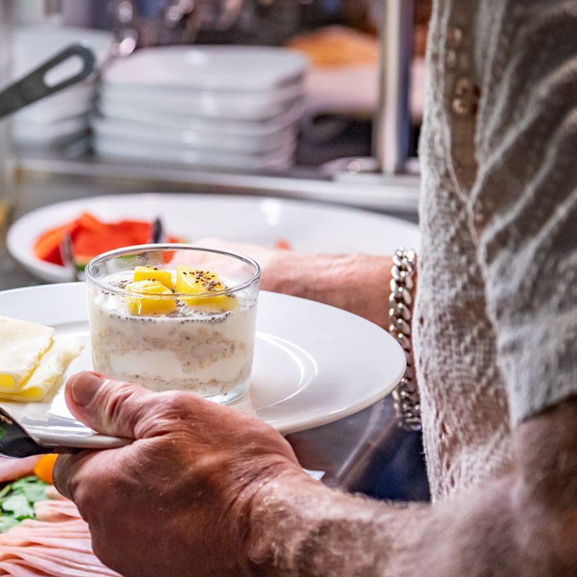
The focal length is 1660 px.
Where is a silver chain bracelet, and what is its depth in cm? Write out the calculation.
Location: (404, 335)
Edge pixels: (400, 248), (410, 428)
Size in pixels = sqrt((410 - 400)**2 + (428 - 248)**2) = 180 px
Real size ~ 9.3 cm
Distance from the camera = focal length * real size / size in pixels = 1660 * 9.3 / 180 = 85.8 cm
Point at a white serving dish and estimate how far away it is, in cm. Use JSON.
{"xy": [278, 358], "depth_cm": 76.4}
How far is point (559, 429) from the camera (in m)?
0.56
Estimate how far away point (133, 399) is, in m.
0.67
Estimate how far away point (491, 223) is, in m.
0.59
